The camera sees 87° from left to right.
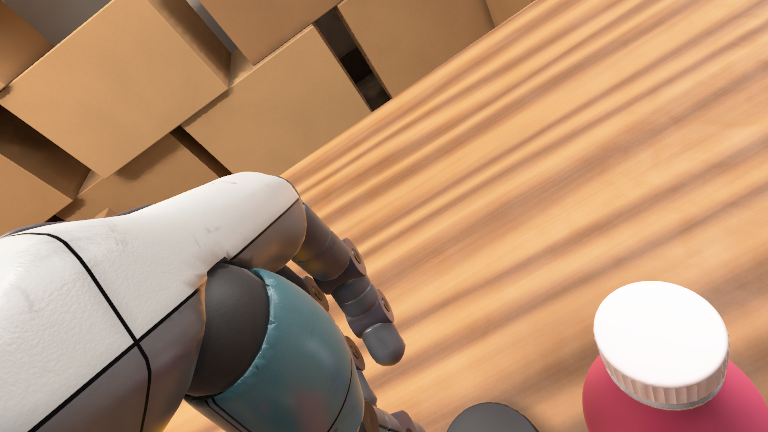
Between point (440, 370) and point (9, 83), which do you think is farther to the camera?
point (9, 83)

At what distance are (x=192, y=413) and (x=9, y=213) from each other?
6.497 ft

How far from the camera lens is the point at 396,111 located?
590 mm

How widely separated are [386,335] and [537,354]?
13.9 centimetres

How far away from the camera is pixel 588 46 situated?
46.5 centimetres

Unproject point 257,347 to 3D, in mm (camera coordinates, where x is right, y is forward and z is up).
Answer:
(-29, 93, -30)

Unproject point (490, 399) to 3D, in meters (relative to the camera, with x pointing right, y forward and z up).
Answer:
(0.074, 0.284, -0.127)

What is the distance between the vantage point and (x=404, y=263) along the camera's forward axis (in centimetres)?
40.2

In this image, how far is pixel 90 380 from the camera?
0.06m

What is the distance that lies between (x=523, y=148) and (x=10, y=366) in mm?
419

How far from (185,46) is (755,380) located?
1.78 m

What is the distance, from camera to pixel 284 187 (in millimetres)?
148

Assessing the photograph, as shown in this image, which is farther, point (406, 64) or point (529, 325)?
point (406, 64)

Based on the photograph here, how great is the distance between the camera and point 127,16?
1439 mm

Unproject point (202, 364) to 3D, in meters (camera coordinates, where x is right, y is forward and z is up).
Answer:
(-0.038, 0.085, -0.031)

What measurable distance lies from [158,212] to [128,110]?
73.04 inches

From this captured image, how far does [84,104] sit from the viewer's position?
1570 mm

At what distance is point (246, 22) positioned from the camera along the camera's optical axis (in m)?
1.59

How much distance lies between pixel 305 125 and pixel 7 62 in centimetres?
111.1

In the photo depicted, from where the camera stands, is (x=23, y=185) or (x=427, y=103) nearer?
(x=427, y=103)

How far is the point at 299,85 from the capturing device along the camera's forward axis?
1759 mm

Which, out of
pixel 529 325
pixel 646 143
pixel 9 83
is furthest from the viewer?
pixel 9 83

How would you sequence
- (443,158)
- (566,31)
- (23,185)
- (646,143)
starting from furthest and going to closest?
(23,185) → (566,31) → (443,158) → (646,143)
